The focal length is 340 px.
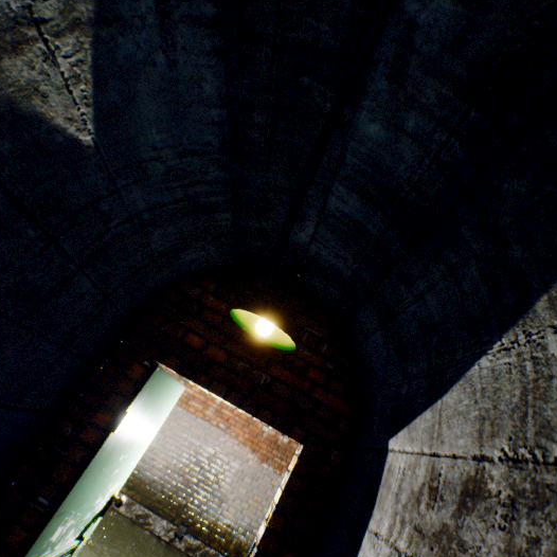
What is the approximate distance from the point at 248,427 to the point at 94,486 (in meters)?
4.52

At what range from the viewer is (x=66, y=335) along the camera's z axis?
5.79ft

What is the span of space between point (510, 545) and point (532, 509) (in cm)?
10

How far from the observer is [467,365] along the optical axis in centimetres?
114

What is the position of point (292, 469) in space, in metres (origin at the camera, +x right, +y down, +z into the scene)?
(0.09, 1.14, 1.94)

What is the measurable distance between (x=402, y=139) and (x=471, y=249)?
441 millimetres

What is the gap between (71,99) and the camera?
1091mm

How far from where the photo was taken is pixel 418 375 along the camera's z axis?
147 centimetres

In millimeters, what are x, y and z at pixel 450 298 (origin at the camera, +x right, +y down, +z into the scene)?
(650, 78, 1255)

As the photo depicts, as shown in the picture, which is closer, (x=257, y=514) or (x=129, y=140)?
(x=129, y=140)

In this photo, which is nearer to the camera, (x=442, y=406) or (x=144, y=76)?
(x=144, y=76)

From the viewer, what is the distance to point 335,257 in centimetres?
195

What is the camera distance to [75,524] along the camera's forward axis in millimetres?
2207

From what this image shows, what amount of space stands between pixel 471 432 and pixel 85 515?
8.52ft

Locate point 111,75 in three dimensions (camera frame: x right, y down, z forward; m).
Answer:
(-0.51, -0.62, 1.11)

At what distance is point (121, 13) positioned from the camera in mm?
985

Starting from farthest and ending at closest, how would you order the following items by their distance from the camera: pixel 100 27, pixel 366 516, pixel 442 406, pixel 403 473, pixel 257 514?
pixel 257 514
pixel 366 516
pixel 403 473
pixel 442 406
pixel 100 27

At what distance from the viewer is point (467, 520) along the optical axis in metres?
0.88

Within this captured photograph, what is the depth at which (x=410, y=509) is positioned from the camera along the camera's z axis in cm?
116

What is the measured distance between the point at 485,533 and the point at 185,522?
21.2 feet

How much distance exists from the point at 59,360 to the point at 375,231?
175 centimetres

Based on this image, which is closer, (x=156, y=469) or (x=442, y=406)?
(x=442, y=406)

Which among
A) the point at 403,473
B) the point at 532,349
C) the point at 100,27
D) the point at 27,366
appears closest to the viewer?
the point at 532,349
